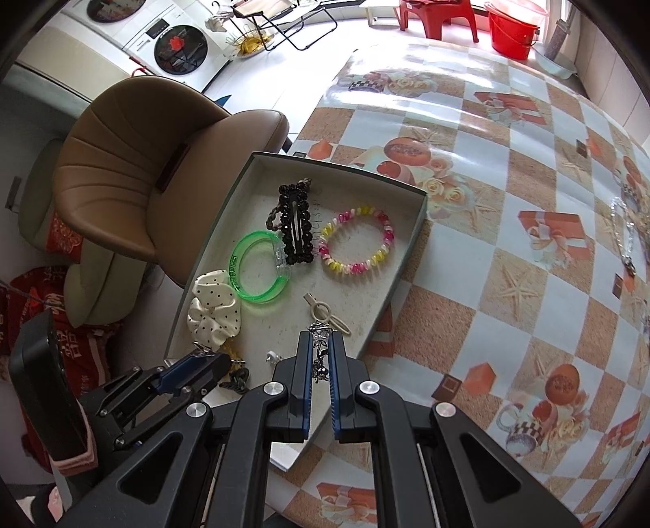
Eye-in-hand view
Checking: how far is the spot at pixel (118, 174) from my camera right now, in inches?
Somewhere near 21.5 in.
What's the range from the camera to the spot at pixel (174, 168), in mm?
595 mm from the camera.
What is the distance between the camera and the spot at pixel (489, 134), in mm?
The depth is 202 mm.
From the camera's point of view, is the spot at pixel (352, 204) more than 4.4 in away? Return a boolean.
True
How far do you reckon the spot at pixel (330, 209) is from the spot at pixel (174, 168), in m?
I get 0.610 m.
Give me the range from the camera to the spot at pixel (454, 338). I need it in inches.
Around 7.6 in.
